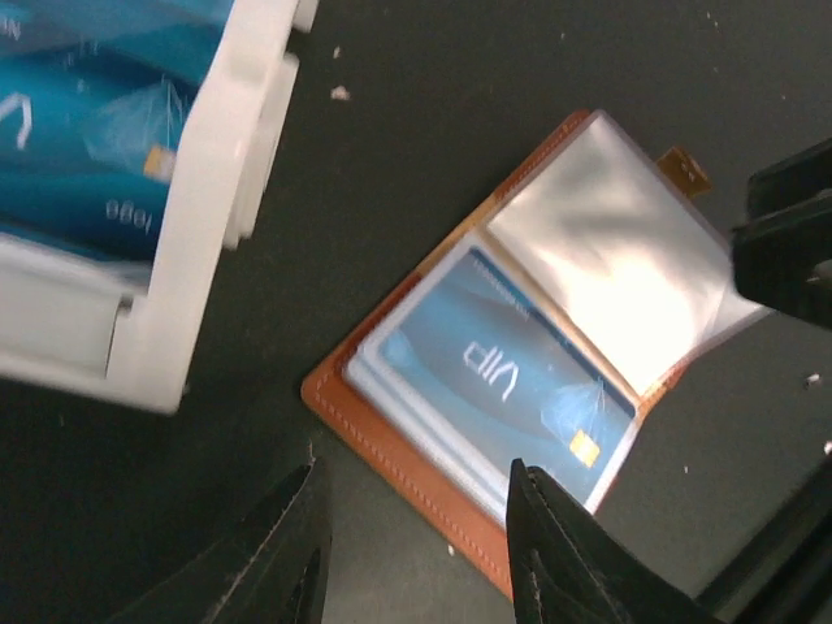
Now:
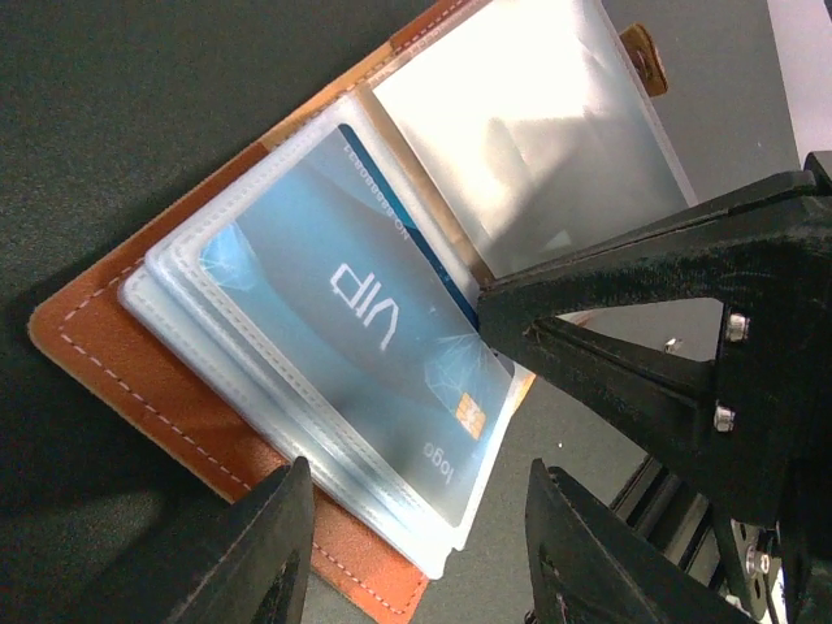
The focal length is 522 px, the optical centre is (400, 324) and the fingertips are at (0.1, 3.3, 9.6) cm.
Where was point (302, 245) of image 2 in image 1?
[443, 335]
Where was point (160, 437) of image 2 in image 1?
[367, 455]
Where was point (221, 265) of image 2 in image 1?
[391, 354]
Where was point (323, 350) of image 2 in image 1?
[458, 402]
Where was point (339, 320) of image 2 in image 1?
[470, 381]
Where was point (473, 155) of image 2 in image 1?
[562, 254]
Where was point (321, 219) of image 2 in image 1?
[457, 316]
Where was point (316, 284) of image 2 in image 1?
[453, 358]
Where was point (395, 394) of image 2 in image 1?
[514, 430]
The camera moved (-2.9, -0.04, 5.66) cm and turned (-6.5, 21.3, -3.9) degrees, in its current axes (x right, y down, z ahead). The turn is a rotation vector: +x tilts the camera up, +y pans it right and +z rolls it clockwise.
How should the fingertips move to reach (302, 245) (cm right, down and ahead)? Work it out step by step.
Same point in image 1: (443, 335)
Lens distortion: small
Corrected for the turn = (443, 335) rotated by (6.5, -21.3, 3.9) degrees = (245, 270)
Parallax in x = 245 - 302 = -57 px
Pixels from centre = 245 - 400 = -155 px
Depth = (focal length * move right - pixels from centre * move ahead) / parallax = (522 * (-2.9) - (-155) * 5.66) / (-57) = (-1513.8 - (-877.3)) / (-57) = -636.5 / (-57) = 11.2 cm
Right of the camera = (x - centre x) * depth / focal length = (302 - 400) * 11.2 / 522 = -2.1 cm
Down from the camera = (y - centre y) * depth / focal length = (245 - 324) * 11.2 / 522 = -1.7 cm
Offset = (right, down, depth) - fingertips = (-2.1, -1.7, 11.2) - (0.1, 3.3, 9.6) = (-2.2, -5.0, 1.6) cm
Between the fingers? no
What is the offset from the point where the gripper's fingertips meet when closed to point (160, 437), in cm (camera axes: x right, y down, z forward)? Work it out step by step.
Same point in image 1: (367, 455)
Lens distortion: small
Corrected for the turn = (367, 455) rotated by (6.5, -21.3, 3.9) degrees = (153, 393)
Parallax in y = 393 - 437 = -44 px
Pixels from centre = 393 - 324 = 69 px
Depth = (focal length * move down - pixels from centre * move ahead) / parallax = (522 * (-0.04) - 69 * 5.66) / (-44) = (-20.88 - 390.54) / (-44) = -411.42 / (-44) = 9.4 cm
Right of the camera = (x - centre x) * depth / focal length = (160 - 400) * 9.4 / 522 = -4.3 cm
Down from the camera = (y - centre y) * depth / focal length = (437 - 324) * 9.4 / 522 = 2.0 cm
Offset = (right, down, depth) - fingertips = (-4.3, 2.0, 9.4) - (0.1, 3.3, 9.6) = (-4.4, -1.3, -0.2) cm
Between the fingers? maybe
